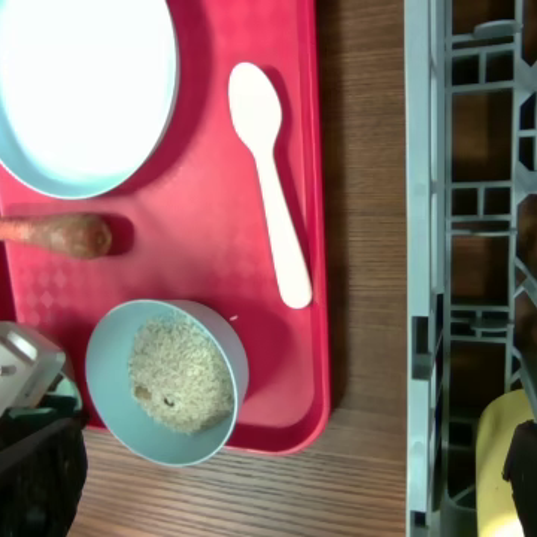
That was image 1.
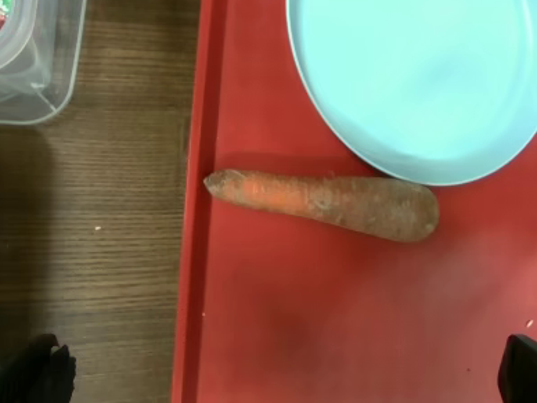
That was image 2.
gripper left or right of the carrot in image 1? Right.
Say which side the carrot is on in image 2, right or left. Right.
